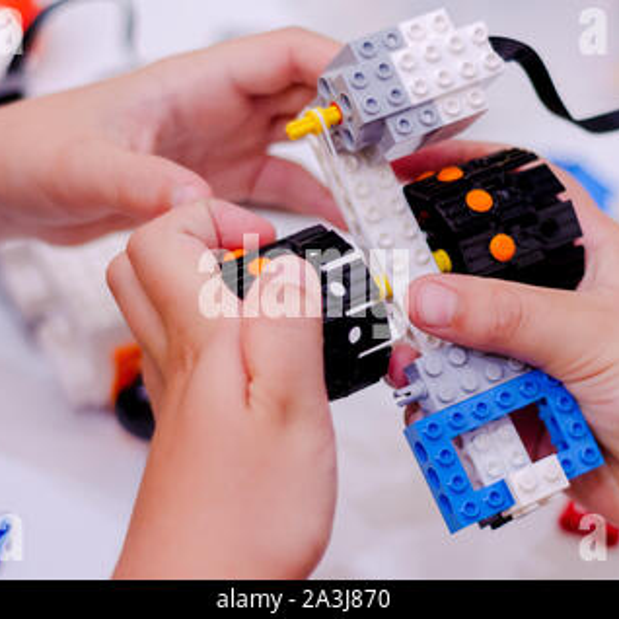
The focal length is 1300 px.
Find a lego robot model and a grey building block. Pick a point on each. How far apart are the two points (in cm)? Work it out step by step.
Lego robot model: pixel (460, 240), depth ≈ 39.7 cm
Grey building block: pixel (454, 376), depth ≈ 39.5 cm
Gap across the image ≈ 4.1 cm
Depth gap = 39.7 − 39.5 = 0.2 cm
Straight-line distance = √(gap across the image² + depth gap²) = √(4.1² + 0.2²) = 4.1 cm
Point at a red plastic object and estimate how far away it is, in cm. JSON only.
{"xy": [575, 524], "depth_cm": 46.0}
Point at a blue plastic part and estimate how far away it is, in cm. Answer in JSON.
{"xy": [481, 413], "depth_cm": 38.9}
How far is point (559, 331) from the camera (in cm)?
38.8
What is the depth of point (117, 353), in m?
0.473
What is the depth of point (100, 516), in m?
0.463
